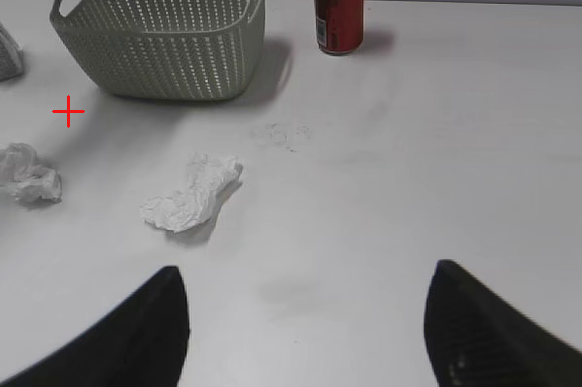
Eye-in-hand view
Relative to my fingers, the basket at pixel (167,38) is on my left.
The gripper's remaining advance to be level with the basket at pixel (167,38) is 0.37 m.
